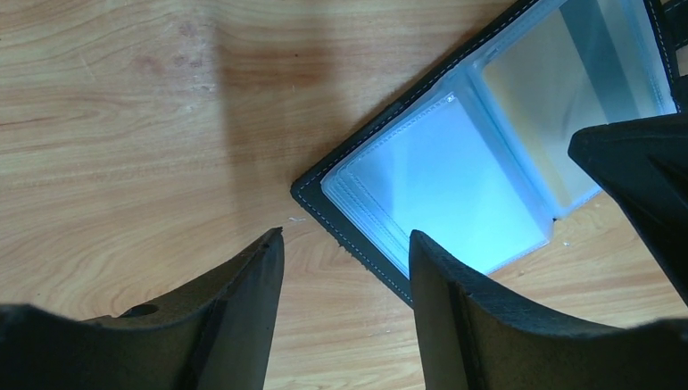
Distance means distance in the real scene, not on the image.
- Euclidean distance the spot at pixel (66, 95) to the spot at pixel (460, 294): 144 mm
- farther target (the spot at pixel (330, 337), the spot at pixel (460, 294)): The spot at pixel (330, 337)
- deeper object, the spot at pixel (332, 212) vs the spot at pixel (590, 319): The spot at pixel (590, 319)
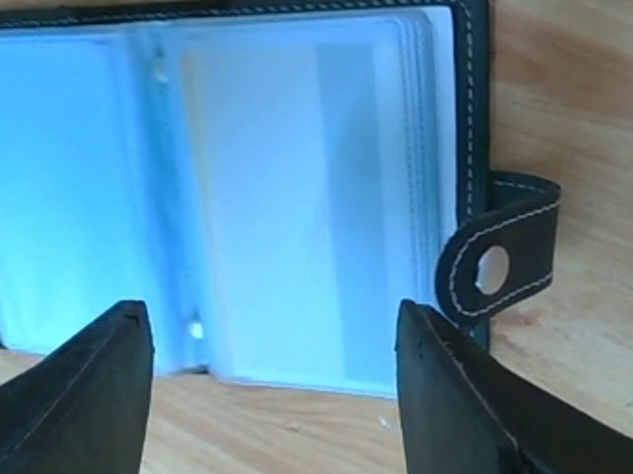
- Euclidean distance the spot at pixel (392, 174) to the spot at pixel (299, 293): 41 mm
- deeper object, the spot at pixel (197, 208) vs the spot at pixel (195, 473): The spot at pixel (195, 473)
